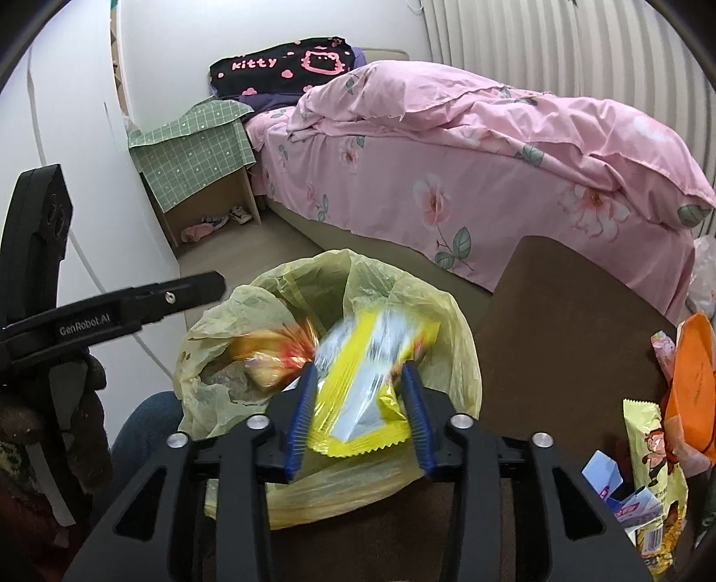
In the depth comparison of the bed seen at (448,179) and the spot at (467,442), the closer one is the spot at (467,442).
The camera depth at the spot at (355,460) is 4.3 inches.
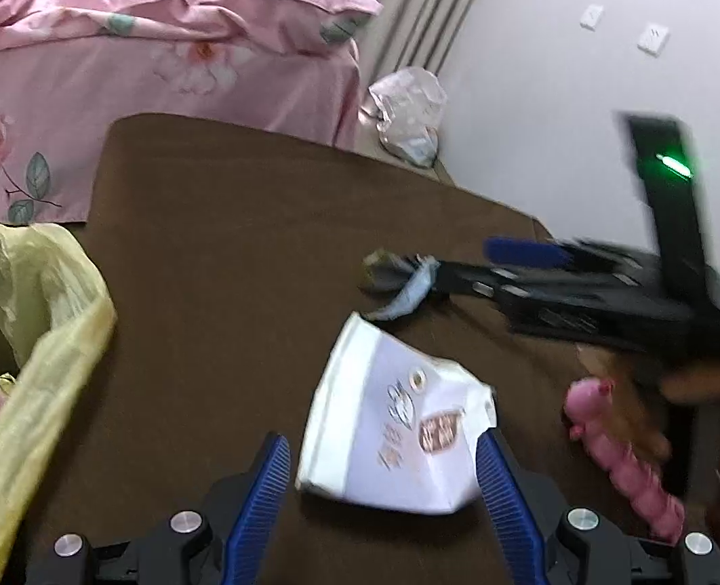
In the depth comparison of the spot at (42,235) and the spot at (115,468), the closer one is the spot at (115,468).
The camera depth at the spot at (531,368) is 11.0 inches.
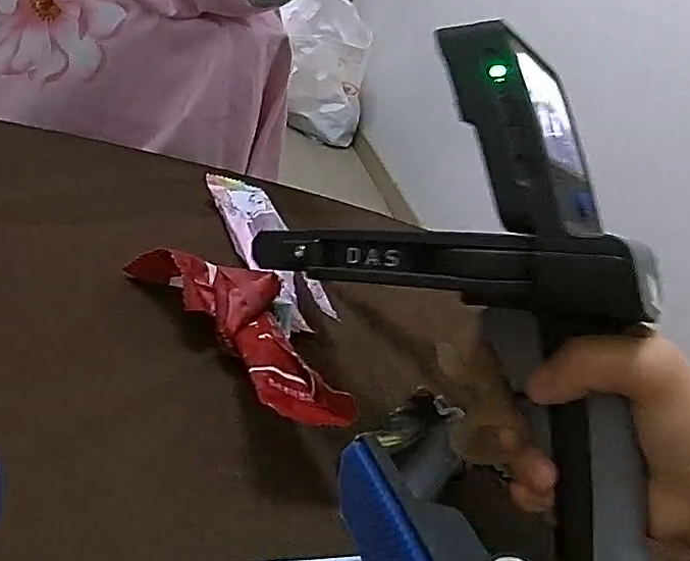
In the depth comparison of the dark wrapper seen at (418,422) and the red wrapper seen at (256,332), the closer one is the red wrapper.
The camera depth at the spot at (623,496) is 8.2 inches.
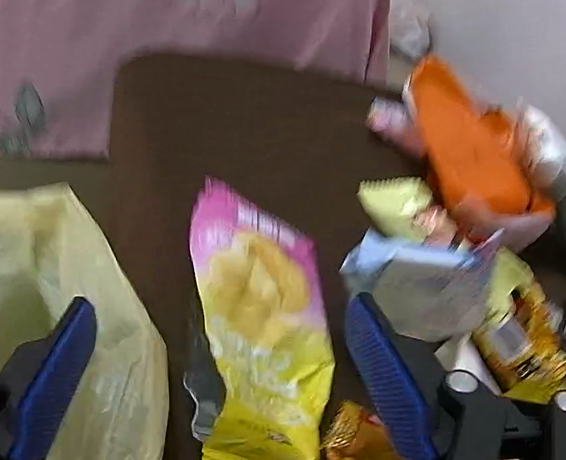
In the depth comparison of the spot at (310,62) and the spot at (139,89), the closer one is the spot at (139,89).
The camera depth at the brown table seen at (250,110) is 10.6 inches.
